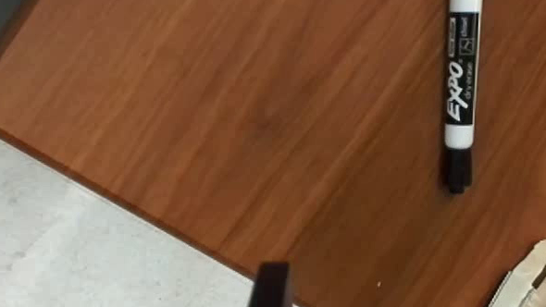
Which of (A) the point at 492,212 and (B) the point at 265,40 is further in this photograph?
(A) the point at 492,212

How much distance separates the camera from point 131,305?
112.3 cm

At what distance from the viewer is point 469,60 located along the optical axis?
379mm

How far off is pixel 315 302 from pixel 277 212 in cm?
6.2

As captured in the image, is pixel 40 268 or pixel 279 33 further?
pixel 40 268

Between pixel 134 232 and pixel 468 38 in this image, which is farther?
pixel 134 232

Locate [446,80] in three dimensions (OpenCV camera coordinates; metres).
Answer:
(0.101, -0.042, 0.388)

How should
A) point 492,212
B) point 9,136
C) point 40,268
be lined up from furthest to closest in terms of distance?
point 40,268 > point 492,212 > point 9,136

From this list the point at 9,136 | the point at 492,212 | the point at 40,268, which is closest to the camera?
the point at 9,136

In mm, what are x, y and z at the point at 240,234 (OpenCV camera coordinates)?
(-18, 46, 384)

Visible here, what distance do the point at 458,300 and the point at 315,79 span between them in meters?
0.168

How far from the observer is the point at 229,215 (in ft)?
1.252

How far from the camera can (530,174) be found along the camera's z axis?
1.341ft

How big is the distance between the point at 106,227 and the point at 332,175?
770 mm

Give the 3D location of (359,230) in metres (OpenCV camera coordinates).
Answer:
(0.051, 0.046, 0.396)

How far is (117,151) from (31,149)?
41 mm

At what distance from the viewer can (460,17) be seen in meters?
0.375

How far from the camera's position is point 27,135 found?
0.358 meters

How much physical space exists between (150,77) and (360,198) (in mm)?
133

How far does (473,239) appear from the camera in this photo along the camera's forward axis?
1.344 feet

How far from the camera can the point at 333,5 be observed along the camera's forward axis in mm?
370

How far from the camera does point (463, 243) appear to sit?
0.409m

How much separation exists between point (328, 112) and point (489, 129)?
0.101 m
